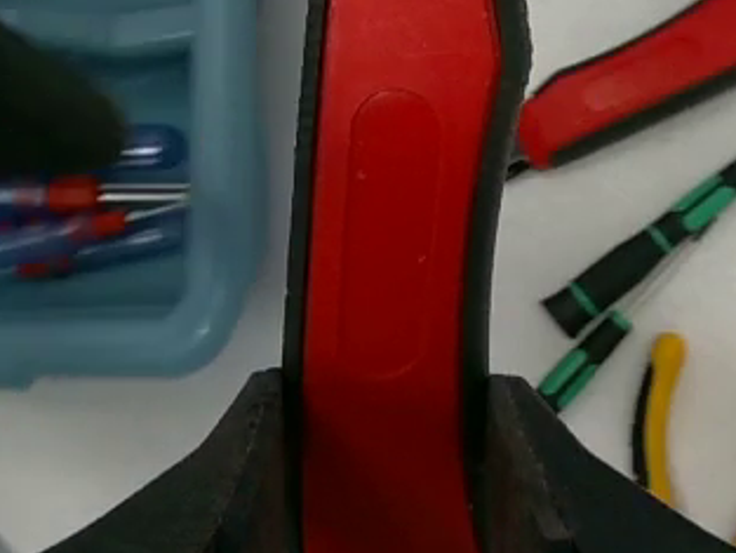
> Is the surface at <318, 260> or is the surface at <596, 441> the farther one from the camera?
The surface at <596, 441>
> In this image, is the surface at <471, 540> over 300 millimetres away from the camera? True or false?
False
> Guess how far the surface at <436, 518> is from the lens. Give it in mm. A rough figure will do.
143 millimetres
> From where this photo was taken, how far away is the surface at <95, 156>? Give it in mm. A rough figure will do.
168 millimetres
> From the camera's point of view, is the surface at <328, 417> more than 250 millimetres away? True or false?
False
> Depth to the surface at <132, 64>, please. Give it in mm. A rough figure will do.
374 millimetres
